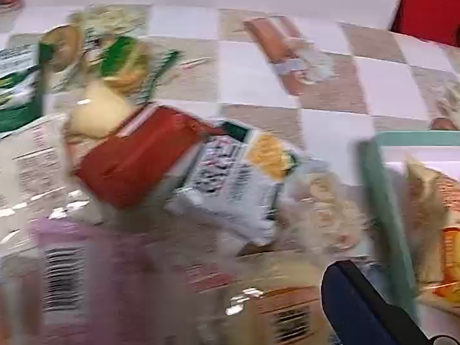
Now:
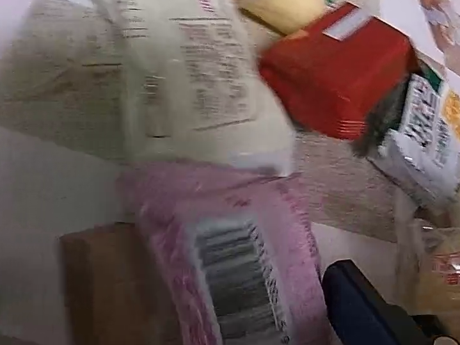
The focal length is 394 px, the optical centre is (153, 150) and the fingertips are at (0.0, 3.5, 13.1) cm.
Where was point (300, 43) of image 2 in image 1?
[98, 148]
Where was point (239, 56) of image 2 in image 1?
[58, 170]
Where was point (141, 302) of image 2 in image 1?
[2, 328]
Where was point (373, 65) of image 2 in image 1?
[139, 149]
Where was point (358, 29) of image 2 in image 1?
[142, 123]
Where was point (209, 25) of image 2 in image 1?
[39, 155]
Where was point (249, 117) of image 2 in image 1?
[63, 209]
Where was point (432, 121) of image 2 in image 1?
[230, 168]
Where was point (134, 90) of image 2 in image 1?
out of view
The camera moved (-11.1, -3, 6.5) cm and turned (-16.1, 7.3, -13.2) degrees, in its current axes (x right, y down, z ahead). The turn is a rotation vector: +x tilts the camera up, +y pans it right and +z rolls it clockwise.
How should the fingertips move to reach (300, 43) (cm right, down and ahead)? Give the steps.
Match in image 1: (98, 148)
Lens distortion: noticeable, but triangulation still works here
Corrected for the turn = (98, 148) rotated by (16.1, -7.3, 13.2) degrees = (57, 13)
Disparity in x = 57 - 300 = -243 px
Pixels from centre = 57 - 153 = -96 px
Depth = (focal length * move right - pixels from centre * move ahead) / disparity = (394 * (-11.1) - (-96) * 6.5) / (-243) = (-4373.4 - (-624)) / (-243) = -3749.4 / (-243) = 15.4 cm
Right of the camera ≈ 6.2 cm
Down from the camera ≈ -4.5 cm
Offset = (right, down, depth) - fingertips = (6.2, -4.5, 15.4) - (0.0, 3.5, 13.1) = (6.2, -8.0, 2.3) cm
Is that point where the fingertips would close? no
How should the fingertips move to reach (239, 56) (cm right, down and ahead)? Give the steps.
Match in image 1: (58, 170)
Lens distortion: small
Corrected for the turn = (58, 170) rotated by (16.1, -7.3, 13.2) degrees = (10, 26)
Disparity in x = 10 - 239 = -229 px
Pixels from centre = 10 - 153 = -143 px
Depth = (focal length * move right - pixels from centre * move ahead) / disparity = (394 * (-11.1) - (-143) * 6.5) / (-229) = (-4373.4 - (-929.5)) / (-229) = -3443.9 / (-229) = 15.0 cm
Right of the camera ≈ 3.4 cm
Down from the camera ≈ -3.7 cm
Offset = (right, down, depth) - fingertips = (3.4, -3.7, 15.0) - (0.0, 3.5, 13.1) = (3.4, -7.2, 1.9) cm
Is that point where the fingertips would close? no
